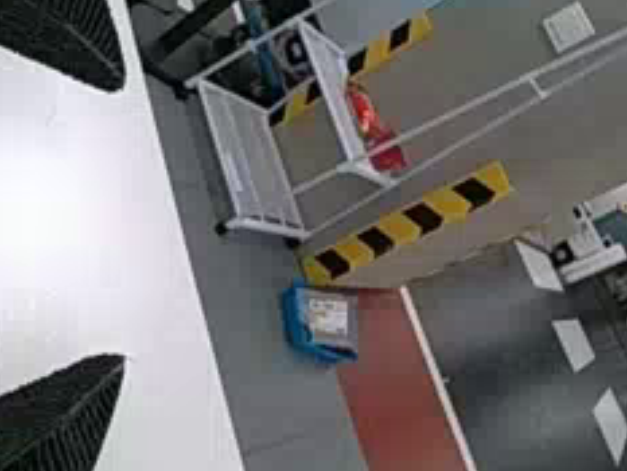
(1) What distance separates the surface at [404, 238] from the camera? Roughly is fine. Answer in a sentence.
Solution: In camera coordinates, the surface at [404, 238] has a depth of 2.0 meters.
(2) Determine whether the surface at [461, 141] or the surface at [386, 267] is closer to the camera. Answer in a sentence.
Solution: Checking the surface at [461, 141] against the surface at [386, 267], the one with less depth is the surface at [461, 141].
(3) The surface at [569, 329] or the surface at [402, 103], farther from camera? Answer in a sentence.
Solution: For the surface at [569, 329] versus the surface at [402, 103], the deeper object is the surface at [569, 329].
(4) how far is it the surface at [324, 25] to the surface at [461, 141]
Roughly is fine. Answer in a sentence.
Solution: The direct distance between the surface at [324, 25] and the surface at [461, 141] works out to 0.8 meters.
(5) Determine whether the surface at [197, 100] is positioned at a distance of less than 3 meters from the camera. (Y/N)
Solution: Y.
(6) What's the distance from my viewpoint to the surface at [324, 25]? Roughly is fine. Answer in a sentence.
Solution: From the viewpoint of this photo, the surface at [324, 25] is 2.2 meters away.
